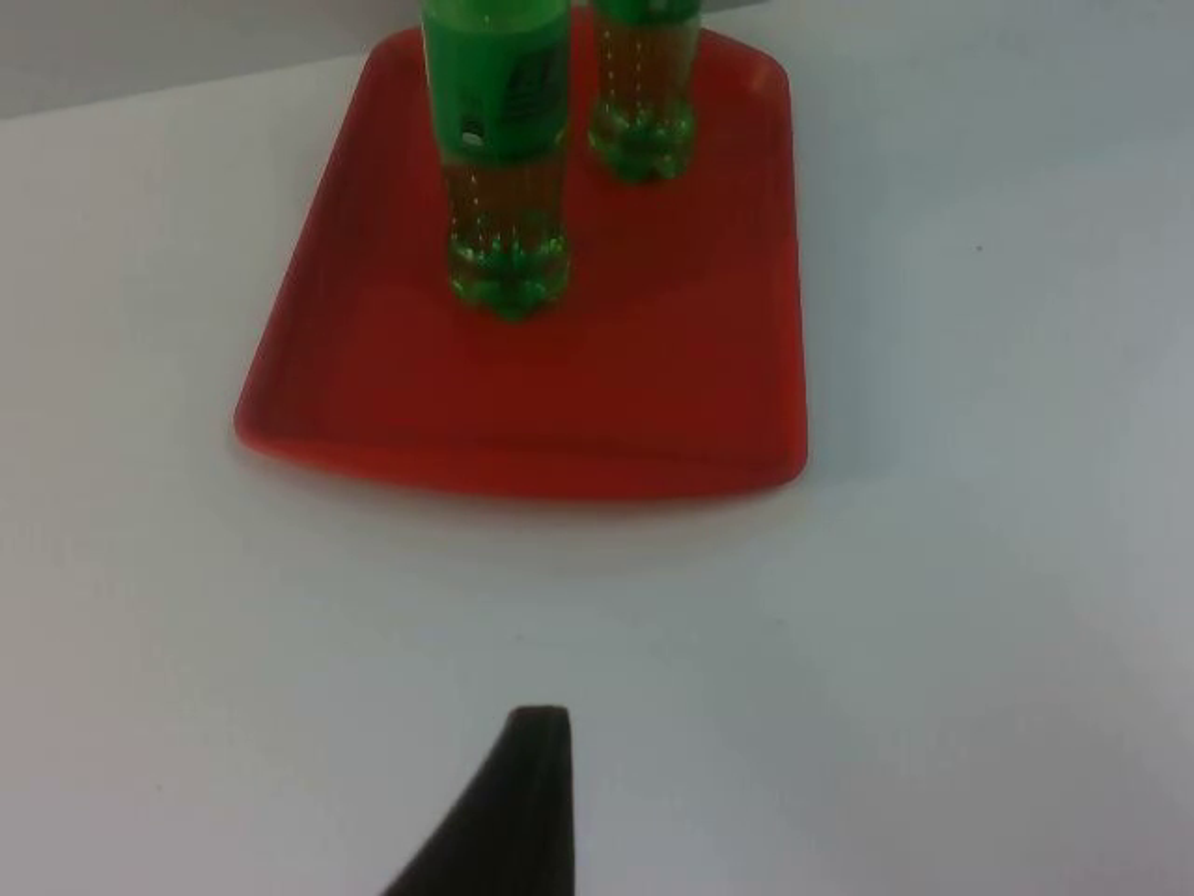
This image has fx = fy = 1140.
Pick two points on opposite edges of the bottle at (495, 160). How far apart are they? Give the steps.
True span ≈ 5.3 cm
Opposite edges: (443, 160), (564, 160)
Span in pixels = 564 - 443 = 121 px
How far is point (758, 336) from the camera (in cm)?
56.5
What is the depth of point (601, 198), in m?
0.632
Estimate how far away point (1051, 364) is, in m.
0.562
